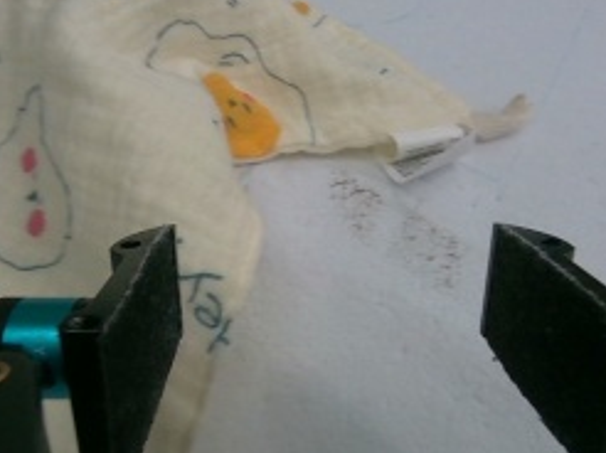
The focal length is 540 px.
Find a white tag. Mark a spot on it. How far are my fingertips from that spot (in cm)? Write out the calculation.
Where the fingertips would meet: pixel (320, 274), depth ≈ 11.2 cm
White tag: pixel (424, 151), depth ≈ 19.3 cm
Ahead = object depth - fingertip depth = 19.3 - 11.2 = 8.1 cm
Right of the fingertips ≈ 4.4 cm
Down from the fingertips ≈ -4.0 cm
Distance = √(ahead² + right² + down²) = √(8.1² + 4.4² + (-4.0)²) = 10.0 cm
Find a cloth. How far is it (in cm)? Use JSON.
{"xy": [18, 99], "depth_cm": 18.0}
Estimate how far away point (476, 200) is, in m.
0.184
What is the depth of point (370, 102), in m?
0.194
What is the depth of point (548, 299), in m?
0.079
